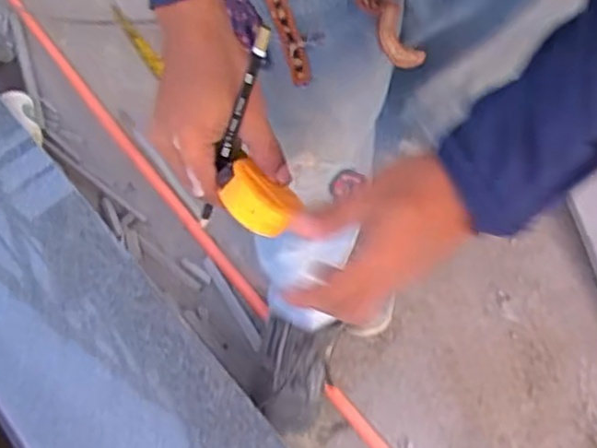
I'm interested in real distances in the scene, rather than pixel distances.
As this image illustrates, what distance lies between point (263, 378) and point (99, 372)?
26.6 cm

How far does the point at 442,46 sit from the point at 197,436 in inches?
19.23

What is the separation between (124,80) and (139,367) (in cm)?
71.3

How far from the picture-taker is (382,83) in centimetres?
63.9

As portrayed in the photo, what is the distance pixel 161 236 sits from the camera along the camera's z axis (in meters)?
1.220

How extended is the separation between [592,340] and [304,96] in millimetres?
786

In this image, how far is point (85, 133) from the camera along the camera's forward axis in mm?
1326

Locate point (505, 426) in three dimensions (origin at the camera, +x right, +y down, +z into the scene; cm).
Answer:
(31.7, 31.0, 108.2)

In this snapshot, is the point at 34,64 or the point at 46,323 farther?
the point at 34,64

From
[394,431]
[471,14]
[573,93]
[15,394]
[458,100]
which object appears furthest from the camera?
[394,431]

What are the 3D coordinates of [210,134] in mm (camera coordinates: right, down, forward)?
(-60, -61, 485)

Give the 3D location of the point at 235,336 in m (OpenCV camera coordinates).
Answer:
(-0.099, 0.177, 1.117)

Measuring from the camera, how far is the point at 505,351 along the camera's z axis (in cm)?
114.4

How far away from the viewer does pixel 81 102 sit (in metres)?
1.357

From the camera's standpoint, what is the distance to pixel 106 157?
1.313 metres

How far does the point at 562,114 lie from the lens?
0.412m

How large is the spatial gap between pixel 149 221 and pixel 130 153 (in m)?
0.146

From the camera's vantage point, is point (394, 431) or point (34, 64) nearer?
point (394, 431)

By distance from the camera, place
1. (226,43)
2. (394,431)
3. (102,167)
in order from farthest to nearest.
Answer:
(102,167), (394,431), (226,43)

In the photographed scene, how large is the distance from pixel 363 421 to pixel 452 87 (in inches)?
21.65

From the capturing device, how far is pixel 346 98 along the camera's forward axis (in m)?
0.602

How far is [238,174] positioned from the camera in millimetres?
482

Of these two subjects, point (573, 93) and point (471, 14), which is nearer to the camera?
point (573, 93)
